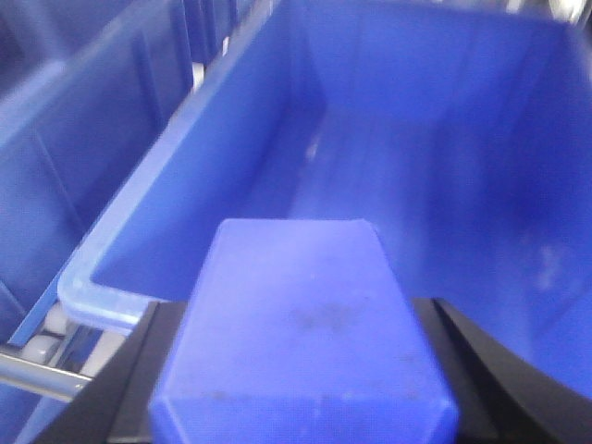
Check whether the distance from the camera to the blue block at pixel <302, 324> exceeds 6 inches. (Y/N)

N

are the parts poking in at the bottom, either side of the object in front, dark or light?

dark

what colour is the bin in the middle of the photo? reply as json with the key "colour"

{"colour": "blue"}

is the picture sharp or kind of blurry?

kind of blurry

camera to the blue bin at pixel <184, 177> distance pls

14.5 inches

For the spot at pixel <190, 88> and the spot at pixel <40, 137>, which is farther from the camera?

the spot at pixel <190, 88>

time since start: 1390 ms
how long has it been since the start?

1390 ms

